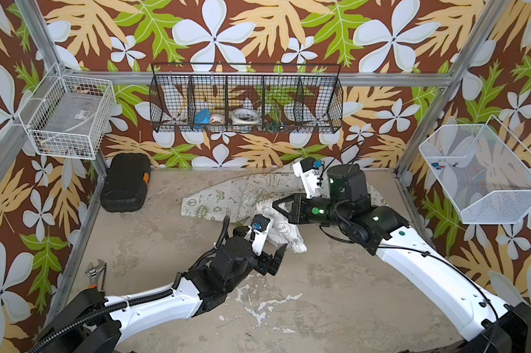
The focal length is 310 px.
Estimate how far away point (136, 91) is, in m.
1.007
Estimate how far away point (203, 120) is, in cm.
94.1
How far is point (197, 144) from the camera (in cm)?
119.1
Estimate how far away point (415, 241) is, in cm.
51.5
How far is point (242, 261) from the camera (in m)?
0.609
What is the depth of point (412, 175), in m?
1.210
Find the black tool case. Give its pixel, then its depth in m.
(127, 178), 1.124 m
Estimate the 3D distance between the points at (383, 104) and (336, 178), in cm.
62.5
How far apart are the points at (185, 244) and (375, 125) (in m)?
0.788
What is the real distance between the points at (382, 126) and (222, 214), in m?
0.655
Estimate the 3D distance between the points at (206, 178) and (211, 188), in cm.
7.6
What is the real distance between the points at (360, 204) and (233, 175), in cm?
69.4
